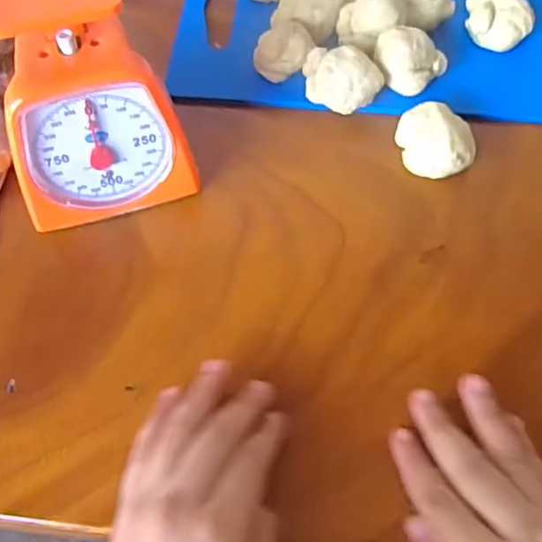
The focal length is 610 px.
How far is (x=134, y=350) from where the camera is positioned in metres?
0.40

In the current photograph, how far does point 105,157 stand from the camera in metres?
0.40

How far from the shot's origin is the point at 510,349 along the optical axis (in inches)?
15.66

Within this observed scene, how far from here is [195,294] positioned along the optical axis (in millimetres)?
413

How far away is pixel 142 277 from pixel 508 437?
0.24 metres

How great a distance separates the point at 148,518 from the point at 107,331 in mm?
130

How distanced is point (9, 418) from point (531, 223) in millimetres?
367

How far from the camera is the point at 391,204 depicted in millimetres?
445

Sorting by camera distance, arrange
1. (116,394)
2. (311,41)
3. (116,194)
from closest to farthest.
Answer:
1. (116,394)
2. (116,194)
3. (311,41)

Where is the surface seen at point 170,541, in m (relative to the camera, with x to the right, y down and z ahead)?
(-0.048, 0.123, 0.297)

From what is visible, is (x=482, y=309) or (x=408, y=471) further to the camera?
(x=482, y=309)

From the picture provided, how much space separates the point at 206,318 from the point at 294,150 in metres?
0.15

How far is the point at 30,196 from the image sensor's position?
1.338 feet

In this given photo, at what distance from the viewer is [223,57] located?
511 millimetres

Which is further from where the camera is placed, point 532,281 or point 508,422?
point 532,281

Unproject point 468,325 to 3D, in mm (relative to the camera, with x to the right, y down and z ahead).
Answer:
(124, 33, 405)

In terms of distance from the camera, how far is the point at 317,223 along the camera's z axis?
43.9 cm

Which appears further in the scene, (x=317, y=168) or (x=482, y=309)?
(x=317, y=168)

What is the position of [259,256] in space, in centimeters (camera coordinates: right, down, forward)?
(-0.9, -1.2, 42.7)

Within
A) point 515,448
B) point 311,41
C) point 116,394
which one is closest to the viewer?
point 515,448

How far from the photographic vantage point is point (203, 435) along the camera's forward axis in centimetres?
33.6

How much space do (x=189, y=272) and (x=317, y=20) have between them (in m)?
0.24

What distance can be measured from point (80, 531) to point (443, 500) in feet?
0.64
